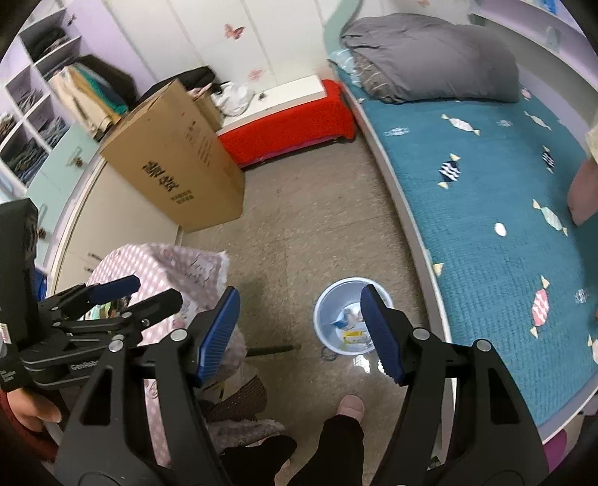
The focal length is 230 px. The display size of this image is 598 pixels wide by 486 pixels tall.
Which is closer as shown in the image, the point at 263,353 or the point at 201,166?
the point at 263,353

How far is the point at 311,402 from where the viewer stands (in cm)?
75.1

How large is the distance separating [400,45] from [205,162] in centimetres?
108.1

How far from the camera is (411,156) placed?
678 millimetres

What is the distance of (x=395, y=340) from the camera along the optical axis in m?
0.07

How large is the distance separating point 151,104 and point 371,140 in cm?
94.8

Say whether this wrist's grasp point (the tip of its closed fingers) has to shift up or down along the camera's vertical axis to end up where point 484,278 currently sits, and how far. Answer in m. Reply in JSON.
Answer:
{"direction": "down", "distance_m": 0.082}

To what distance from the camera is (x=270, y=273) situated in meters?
1.12

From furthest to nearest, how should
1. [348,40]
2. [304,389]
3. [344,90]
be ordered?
[344,90] → [348,40] → [304,389]

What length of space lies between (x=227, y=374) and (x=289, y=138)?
126.5 centimetres

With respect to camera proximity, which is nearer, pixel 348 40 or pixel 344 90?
pixel 348 40

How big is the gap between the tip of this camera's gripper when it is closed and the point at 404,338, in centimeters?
6.8

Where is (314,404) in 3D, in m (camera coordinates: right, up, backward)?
(0.056, -0.710, -0.743)

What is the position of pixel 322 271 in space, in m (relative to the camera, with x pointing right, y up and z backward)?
(0.101, -0.188, -1.040)

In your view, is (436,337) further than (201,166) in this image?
No

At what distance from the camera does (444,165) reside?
0.62 metres

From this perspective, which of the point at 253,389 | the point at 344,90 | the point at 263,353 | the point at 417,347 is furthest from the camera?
the point at 344,90

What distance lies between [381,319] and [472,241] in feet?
1.87

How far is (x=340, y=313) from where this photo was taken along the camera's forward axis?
875mm

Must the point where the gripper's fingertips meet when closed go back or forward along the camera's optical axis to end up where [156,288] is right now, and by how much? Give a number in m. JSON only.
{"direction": "forward", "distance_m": 0.226}

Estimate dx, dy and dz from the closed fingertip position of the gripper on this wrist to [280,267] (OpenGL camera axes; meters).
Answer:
(-0.096, -0.143, -0.987)

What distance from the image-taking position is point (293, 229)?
1208 millimetres

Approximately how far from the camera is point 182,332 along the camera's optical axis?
7.3 cm

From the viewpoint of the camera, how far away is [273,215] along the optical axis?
1.29 meters

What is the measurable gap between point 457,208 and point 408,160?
0.761ft

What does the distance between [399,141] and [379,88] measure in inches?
11.00

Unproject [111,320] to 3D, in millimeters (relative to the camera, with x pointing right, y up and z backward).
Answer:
(-106, -51, -89)
